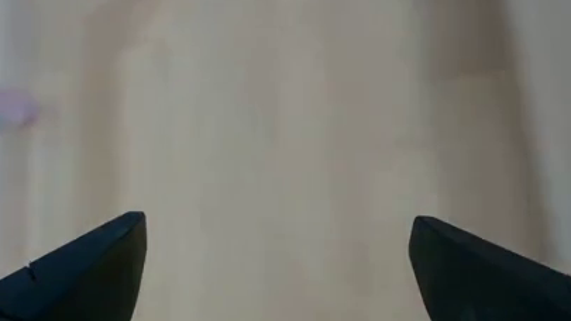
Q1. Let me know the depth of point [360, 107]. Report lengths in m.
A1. In camera coordinates, point [360, 107] has a depth of 0.317 m.

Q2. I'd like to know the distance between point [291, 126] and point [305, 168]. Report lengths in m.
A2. The Euclidean distance from point [291, 126] to point [305, 168] measures 0.032 m.

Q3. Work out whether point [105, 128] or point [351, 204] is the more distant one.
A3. From the camera's viewpoint, the farther of point [105, 128] and point [351, 204] is point [105, 128].

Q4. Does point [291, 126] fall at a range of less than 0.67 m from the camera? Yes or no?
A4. Yes.

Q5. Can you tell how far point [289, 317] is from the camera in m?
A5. The depth at point [289, 317] is 0.307 m.

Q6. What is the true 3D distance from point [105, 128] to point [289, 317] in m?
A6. The 3D distance between point [105, 128] and point [289, 317] comes to 0.213 m.

